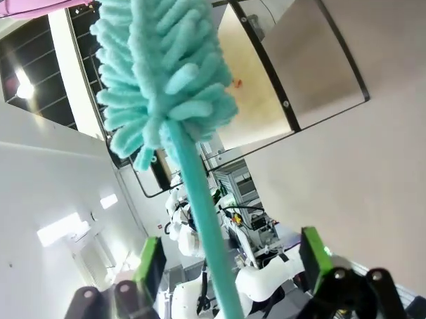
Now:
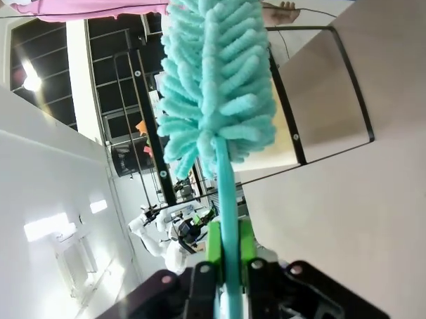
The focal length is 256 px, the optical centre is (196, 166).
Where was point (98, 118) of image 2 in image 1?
[96, 114]
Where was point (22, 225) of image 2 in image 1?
[35, 231]
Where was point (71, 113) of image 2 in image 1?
[69, 113]
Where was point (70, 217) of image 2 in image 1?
[82, 216]
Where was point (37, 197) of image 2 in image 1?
[46, 202]
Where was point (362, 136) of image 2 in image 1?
[357, 96]
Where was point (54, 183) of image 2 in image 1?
[61, 185]
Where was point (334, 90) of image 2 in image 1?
[322, 52]
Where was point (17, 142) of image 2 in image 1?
[19, 150]
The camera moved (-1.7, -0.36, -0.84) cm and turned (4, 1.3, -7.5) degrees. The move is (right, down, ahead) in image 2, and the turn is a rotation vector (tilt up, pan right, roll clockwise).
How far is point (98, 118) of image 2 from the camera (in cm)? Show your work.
Same point in image 1: (96, 114)
Lens distortion: too large to triangulate
Depth by eye ≈ 500.3 cm
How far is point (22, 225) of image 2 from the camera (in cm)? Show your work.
Same point in image 1: (35, 231)
Lens distortion: too large to triangulate
Depth by eye ≈ 211.7 cm
